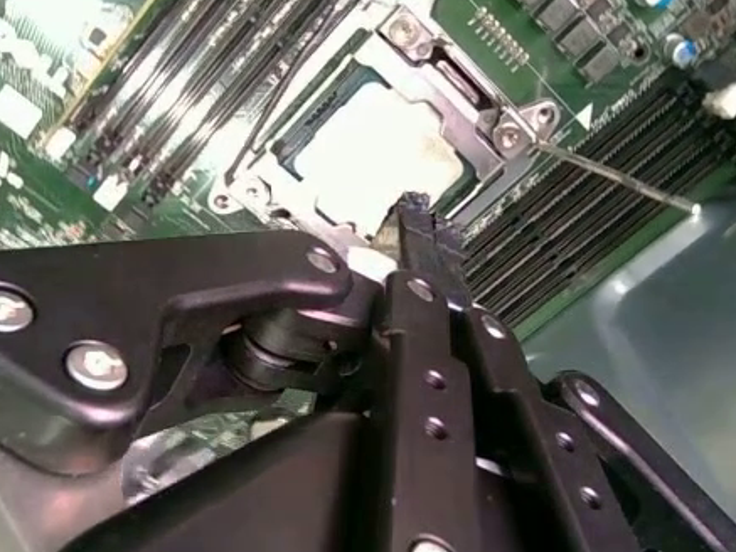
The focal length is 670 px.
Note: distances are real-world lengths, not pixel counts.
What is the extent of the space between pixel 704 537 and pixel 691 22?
15.9 centimetres

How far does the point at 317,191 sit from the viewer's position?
0.712ft

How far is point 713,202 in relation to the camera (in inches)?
8.90

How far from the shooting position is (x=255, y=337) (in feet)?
0.35

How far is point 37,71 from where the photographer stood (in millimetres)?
205

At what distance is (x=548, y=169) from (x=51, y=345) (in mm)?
183

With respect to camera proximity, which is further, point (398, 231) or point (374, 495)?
point (398, 231)

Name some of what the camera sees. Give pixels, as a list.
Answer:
- thin wire lever (618, 179)

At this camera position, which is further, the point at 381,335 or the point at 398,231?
the point at 398,231

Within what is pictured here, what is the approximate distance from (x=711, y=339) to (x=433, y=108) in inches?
4.21

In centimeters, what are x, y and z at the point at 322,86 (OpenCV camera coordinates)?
(-1.4, -5.8, 20.5)

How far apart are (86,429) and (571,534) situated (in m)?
0.05

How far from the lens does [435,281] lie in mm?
131

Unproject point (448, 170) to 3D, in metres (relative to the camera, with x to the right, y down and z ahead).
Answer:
(0.026, -0.033, 0.213)

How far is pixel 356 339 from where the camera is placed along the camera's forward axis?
0.11m

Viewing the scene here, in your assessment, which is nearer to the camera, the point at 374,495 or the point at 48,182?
the point at 374,495

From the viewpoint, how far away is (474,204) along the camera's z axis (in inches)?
8.92

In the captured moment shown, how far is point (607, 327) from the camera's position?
0.756 ft
